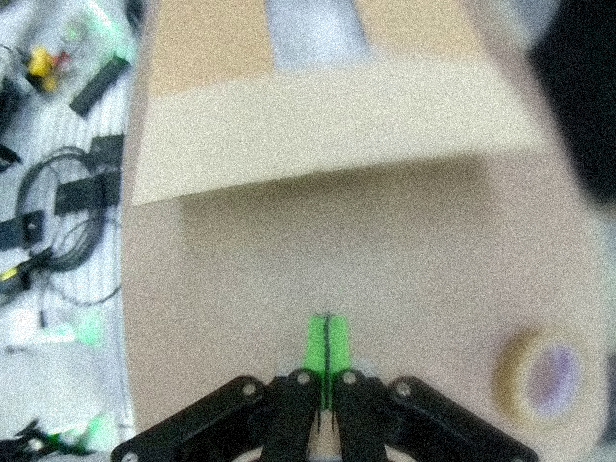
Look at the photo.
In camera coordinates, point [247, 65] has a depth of 30 centimetres.
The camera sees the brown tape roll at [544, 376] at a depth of 33 centimetres.
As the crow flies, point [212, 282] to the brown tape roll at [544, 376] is 40 centimetres.
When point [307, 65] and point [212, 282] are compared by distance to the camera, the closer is point [307, 65].
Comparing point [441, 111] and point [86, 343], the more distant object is point [86, 343].
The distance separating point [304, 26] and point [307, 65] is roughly 6 centimetres.
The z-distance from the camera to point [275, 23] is 31 centimetres.
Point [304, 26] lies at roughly 31 centimetres from the camera.
